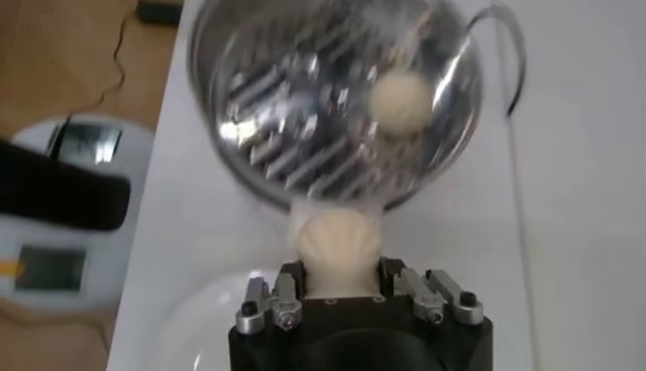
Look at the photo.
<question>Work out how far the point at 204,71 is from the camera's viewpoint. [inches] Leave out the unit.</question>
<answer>14</answer>
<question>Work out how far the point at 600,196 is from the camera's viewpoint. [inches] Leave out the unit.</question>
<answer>23</answer>
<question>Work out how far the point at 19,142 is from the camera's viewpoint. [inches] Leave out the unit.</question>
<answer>39</answer>
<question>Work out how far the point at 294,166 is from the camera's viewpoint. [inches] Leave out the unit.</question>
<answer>15</answer>
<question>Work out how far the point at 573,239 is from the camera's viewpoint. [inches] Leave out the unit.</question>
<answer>22</answer>
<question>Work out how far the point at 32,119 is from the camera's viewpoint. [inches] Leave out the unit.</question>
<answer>48</answer>
